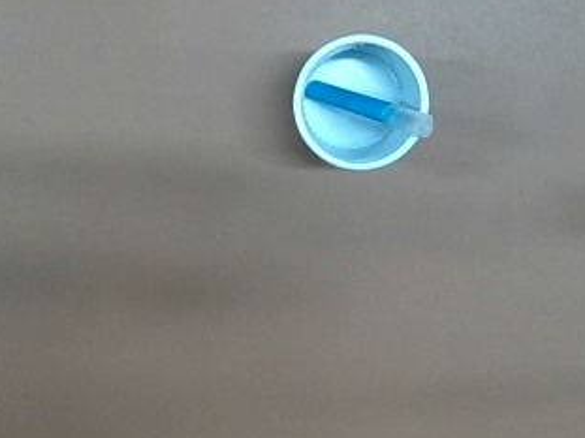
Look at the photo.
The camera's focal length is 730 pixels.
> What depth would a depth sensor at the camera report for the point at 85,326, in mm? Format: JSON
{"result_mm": 628}
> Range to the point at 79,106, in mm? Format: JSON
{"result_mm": 588}
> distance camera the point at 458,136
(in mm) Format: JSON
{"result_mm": 589}
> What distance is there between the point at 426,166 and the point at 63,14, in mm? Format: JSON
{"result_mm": 315}
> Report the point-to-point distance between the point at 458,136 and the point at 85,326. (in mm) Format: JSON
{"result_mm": 353}
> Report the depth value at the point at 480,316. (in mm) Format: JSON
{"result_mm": 619}
